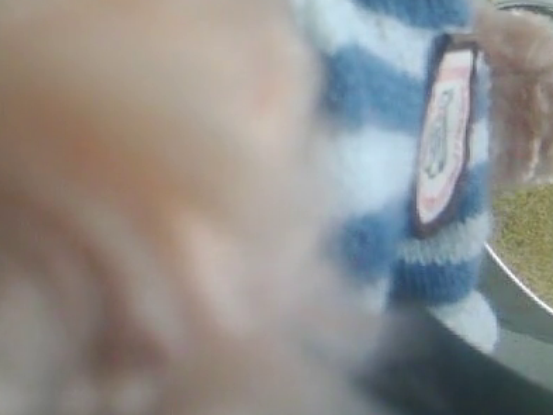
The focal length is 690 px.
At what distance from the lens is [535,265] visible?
10.65 inches

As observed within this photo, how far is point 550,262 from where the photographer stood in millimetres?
273

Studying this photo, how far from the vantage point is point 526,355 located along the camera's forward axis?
0.997ft

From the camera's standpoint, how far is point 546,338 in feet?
0.84

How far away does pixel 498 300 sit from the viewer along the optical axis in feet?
0.80

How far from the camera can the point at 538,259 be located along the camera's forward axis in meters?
0.27
